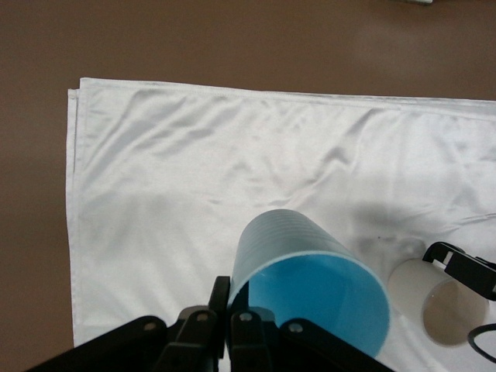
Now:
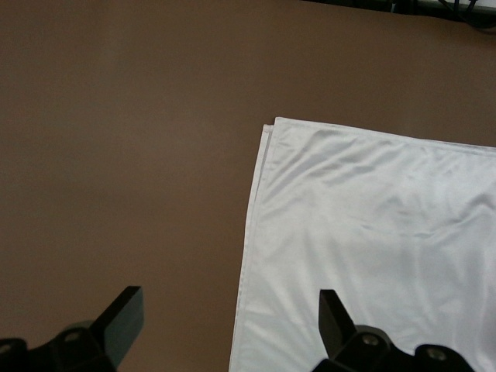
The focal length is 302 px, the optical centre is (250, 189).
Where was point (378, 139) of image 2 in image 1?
[212, 96]
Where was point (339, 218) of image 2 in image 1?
[180, 195]
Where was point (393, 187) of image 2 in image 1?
[237, 150]
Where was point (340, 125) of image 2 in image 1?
[164, 82]
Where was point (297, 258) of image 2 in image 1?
[137, 251]
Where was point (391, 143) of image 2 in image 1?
[227, 99]
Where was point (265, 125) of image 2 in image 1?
[70, 90]
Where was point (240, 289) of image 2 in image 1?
[74, 300]
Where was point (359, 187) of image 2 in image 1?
[199, 155]
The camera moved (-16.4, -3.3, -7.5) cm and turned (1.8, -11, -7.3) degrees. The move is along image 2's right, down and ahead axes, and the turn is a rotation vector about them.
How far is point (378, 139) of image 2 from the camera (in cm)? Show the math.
Same point in image 1: (212, 96)
Lens distortion: small
With the camera's turn undone = (212, 96) rotated by (-1.8, 11, 7.3) degrees = (282, 106)
Shift in x = 282 - 378 = -96 px
Pixels from centre = 282 - 250 = 32 px
Depth = (focal length · move right - pixels from centre · move ahead) / shift = (302 · (-16.4) - 32 · (-7.5)) / (-96) = (-4952.8 - (-240)) / (-96) = -4712.8 / (-96) = 49.1 cm
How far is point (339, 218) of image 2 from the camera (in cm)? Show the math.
Same point in image 1: (180, 195)
Lens distortion: small
With the camera's turn undone = (180, 195) rotated by (-1.8, 11, 7.3) degrees = (238, 199)
Shift in x = 238 - 339 = -101 px
Pixels from centre = 238 - 250 = -12 px
Depth = (focal length · move right - pixels from centre · move ahead) / shift = (302 · (-16.4) - (-12) · (-7.5)) / (-101) = (-4952.8 - 90) / (-101) = -5042.8 / (-101) = 49.9 cm
